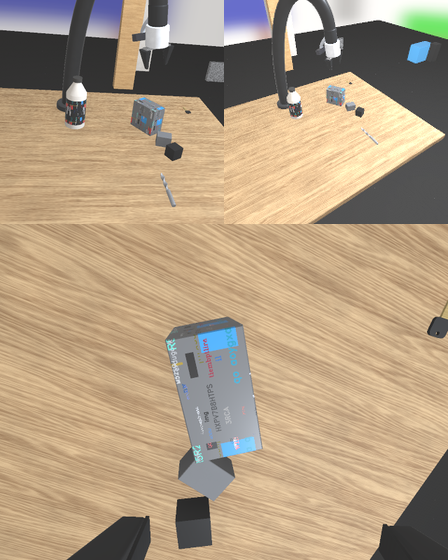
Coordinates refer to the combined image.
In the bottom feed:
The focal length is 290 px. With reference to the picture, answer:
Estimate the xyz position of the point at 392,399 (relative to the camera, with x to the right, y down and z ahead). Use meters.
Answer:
(0.189, 0.009, 0.326)

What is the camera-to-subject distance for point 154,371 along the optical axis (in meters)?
0.291

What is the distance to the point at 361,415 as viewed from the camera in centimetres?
32.9

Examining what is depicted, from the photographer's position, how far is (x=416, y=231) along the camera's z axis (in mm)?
275

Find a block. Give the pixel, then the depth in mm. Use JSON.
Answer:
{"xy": [207, 474], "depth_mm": 292}

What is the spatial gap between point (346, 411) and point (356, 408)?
11 mm

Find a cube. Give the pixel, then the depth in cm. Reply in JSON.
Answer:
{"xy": [193, 522], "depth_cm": 30.7}

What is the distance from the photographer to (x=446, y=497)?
1489 mm

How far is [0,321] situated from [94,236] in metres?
0.116

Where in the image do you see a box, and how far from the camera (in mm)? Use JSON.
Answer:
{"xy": [215, 387], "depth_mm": 204}

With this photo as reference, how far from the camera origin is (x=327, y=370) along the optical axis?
0.308m

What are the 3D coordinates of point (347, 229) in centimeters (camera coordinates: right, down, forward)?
(11.4, -14.9, 26.8)

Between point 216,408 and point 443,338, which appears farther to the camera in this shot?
point 443,338

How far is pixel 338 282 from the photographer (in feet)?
0.925

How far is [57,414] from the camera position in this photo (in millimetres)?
295

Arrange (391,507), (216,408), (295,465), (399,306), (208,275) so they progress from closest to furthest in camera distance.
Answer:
(216,408)
(208,275)
(399,306)
(295,465)
(391,507)

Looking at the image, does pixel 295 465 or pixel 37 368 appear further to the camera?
pixel 295 465

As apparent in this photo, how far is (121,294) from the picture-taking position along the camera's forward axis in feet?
0.875

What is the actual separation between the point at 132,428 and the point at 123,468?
50 millimetres
